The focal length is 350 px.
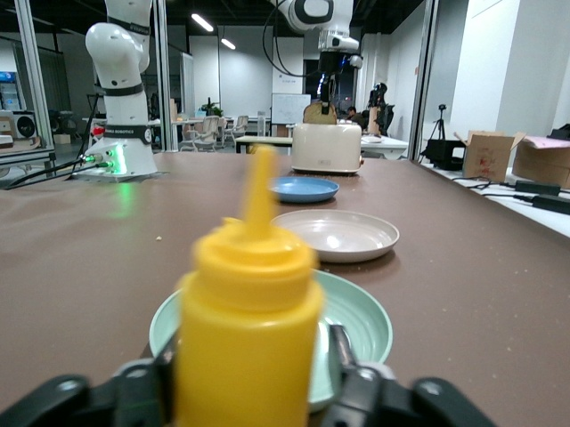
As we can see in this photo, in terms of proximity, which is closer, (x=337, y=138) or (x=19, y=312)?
(x=19, y=312)

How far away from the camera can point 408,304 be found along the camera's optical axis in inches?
14.47

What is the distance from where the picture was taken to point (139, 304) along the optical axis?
13.78 inches

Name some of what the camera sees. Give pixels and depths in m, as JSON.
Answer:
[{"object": "yellow mustard bottle", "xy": [250, 311], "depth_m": 0.101}]

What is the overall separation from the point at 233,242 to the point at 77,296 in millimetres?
338

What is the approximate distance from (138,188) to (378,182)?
26.87 inches

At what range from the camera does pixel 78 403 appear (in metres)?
0.10

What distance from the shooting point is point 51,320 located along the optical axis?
0.32m

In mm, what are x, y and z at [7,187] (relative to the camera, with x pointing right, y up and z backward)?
(-669, 66, -817)

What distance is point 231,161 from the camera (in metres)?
1.38

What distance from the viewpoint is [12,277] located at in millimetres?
395

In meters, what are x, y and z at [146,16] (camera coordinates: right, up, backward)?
(-0.387, 0.546, -0.938)

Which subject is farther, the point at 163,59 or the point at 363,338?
the point at 163,59

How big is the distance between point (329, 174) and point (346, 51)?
381 mm

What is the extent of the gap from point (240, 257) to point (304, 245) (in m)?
0.02

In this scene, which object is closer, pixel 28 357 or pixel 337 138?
pixel 28 357

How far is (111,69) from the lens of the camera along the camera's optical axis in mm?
886

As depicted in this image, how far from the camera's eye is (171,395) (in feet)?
0.40
